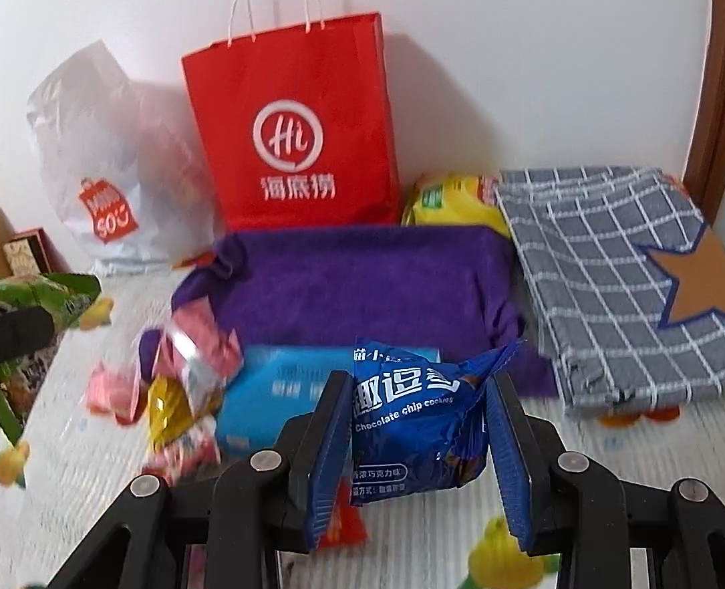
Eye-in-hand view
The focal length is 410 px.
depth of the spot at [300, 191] 48.1 cm
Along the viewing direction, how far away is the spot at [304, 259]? 50.1 cm
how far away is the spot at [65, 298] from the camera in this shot 16.2 cm
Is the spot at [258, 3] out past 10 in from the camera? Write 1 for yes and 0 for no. 1
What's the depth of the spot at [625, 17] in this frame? 35.6 cm
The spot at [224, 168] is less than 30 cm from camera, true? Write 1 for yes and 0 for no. 0
